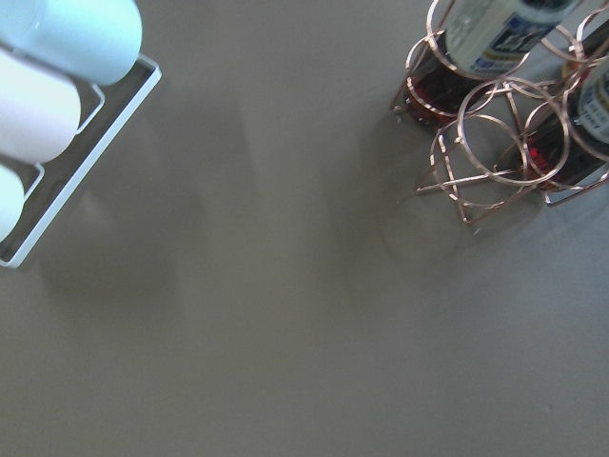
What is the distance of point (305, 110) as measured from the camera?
44.5cm

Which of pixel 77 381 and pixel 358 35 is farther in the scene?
pixel 358 35

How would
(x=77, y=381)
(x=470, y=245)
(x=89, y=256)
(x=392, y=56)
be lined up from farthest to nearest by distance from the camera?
1. (x=392, y=56)
2. (x=470, y=245)
3. (x=89, y=256)
4. (x=77, y=381)

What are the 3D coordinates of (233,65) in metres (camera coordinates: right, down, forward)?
(-0.073, -0.169, 0.451)

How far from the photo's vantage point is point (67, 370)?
0.371 metres

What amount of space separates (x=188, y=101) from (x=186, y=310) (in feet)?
0.672

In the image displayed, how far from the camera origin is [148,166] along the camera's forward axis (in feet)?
1.377

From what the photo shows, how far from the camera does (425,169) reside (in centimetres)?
44.0

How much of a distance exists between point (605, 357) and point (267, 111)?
39.6 centimetres

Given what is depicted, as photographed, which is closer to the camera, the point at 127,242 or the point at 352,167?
the point at 127,242

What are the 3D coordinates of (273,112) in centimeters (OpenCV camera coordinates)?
(-3.1, -11.8, 44.2)

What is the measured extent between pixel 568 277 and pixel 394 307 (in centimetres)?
17.4

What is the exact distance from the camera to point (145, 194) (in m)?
0.413

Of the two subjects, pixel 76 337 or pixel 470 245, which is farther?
pixel 470 245

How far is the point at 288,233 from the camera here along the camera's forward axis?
1.357 feet

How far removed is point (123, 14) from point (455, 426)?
1.425 ft

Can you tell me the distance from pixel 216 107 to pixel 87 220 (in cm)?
16.2

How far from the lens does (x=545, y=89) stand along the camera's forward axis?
471 millimetres

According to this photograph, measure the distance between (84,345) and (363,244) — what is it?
0.854 ft

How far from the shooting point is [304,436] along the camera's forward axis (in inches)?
14.65

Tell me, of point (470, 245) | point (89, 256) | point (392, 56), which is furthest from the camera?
point (392, 56)

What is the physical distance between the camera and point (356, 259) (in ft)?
1.354

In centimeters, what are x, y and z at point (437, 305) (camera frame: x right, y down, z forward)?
(12.2, 6.8, 40.8)
